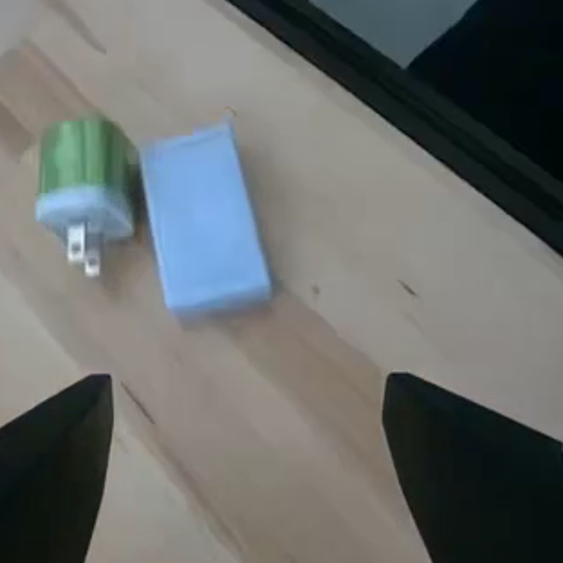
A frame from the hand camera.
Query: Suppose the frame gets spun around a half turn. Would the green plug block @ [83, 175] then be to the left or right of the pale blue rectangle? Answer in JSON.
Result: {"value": "right"}
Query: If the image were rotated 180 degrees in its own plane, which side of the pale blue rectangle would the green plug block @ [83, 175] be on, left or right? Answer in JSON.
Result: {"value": "right"}
